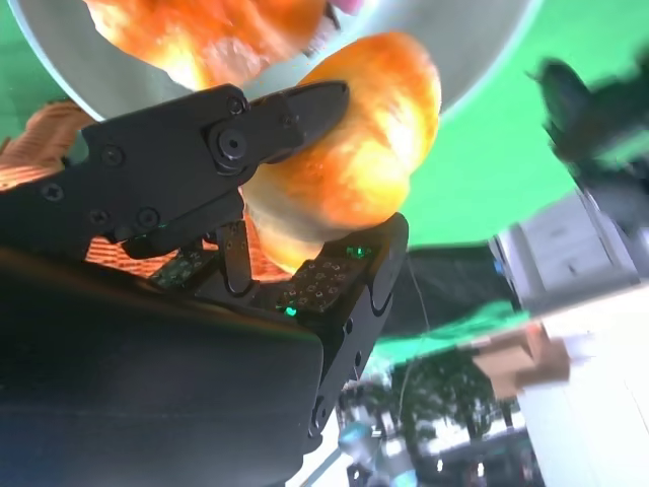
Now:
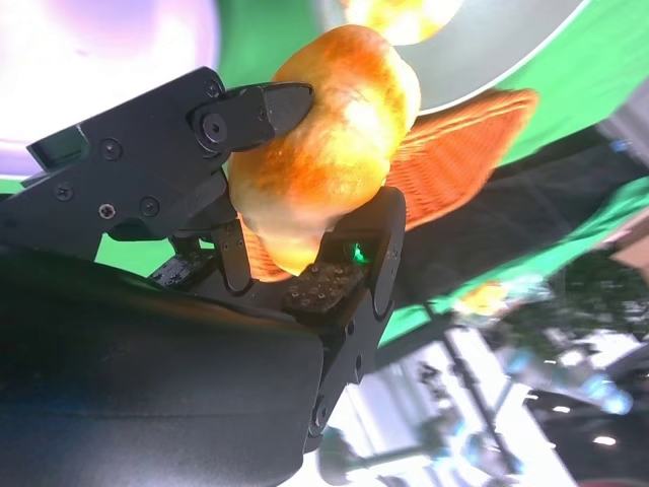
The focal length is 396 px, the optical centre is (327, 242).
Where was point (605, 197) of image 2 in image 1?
[469, 309]
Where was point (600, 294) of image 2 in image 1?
[455, 387]
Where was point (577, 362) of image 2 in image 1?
[397, 453]
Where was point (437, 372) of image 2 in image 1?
hidden
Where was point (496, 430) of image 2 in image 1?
out of view
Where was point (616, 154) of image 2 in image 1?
[492, 274]
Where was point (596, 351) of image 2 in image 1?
[436, 436]
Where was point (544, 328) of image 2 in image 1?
[380, 411]
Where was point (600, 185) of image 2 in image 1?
[470, 296]
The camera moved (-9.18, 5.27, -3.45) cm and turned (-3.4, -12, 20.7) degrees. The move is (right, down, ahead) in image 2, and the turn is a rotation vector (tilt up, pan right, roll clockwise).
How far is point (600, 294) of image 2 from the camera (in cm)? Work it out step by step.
In image 1: (455, 387)
Lens distortion: small
With the camera's turn undone = (455, 387) rotated by (3.4, 12, -20.7) degrees = (595, 301)
Parallax in y = 301 − 294 = 7 px, too small to triangulate
Estimated depth ≈ 438.7 cm
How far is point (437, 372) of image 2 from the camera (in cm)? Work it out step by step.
In image 1: hidden, so can't triangulate
Estimated depth ≈ 143.1 cm
